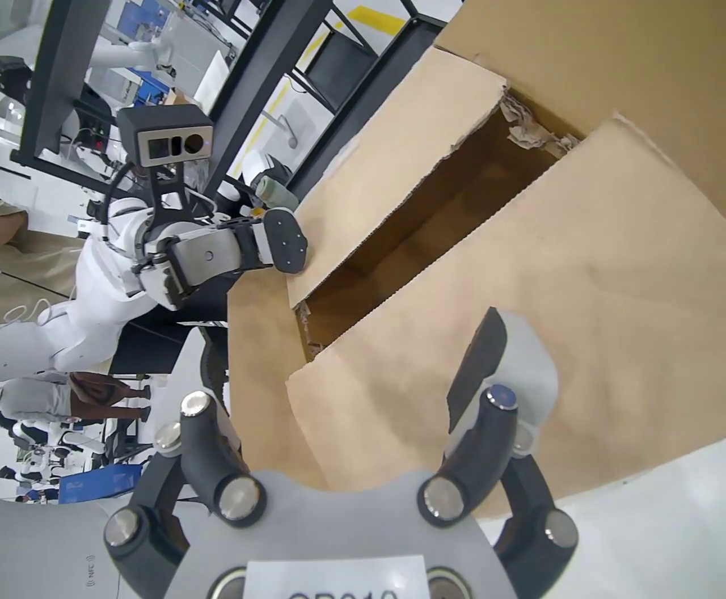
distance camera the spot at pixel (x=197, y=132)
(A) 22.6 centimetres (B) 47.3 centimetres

A

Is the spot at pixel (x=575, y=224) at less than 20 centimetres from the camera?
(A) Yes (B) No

A

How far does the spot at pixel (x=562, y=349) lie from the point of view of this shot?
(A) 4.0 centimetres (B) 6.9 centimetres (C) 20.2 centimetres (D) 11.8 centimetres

D

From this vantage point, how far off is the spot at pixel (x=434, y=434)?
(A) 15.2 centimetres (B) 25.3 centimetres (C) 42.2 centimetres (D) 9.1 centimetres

A

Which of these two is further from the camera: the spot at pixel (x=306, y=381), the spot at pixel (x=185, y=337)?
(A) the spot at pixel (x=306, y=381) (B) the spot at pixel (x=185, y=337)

B

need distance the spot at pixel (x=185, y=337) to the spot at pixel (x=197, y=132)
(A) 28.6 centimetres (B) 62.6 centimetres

B

